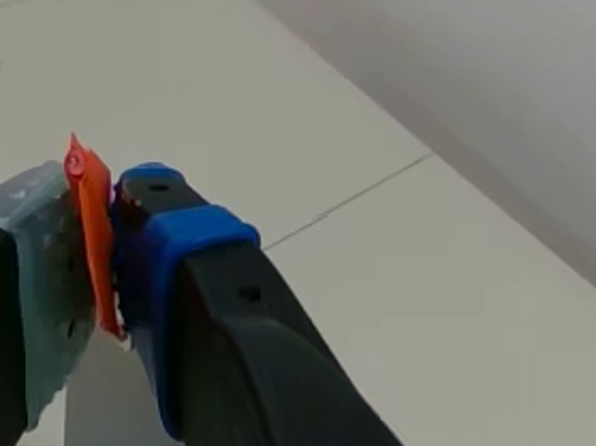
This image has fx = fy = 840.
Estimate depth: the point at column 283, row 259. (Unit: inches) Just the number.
19
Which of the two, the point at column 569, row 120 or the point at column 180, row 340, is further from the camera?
point at column 569, row 120
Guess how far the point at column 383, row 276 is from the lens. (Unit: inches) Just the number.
19
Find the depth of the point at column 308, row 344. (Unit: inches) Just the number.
3
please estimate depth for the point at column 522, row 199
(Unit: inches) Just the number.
27
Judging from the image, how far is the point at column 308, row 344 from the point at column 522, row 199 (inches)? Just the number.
25
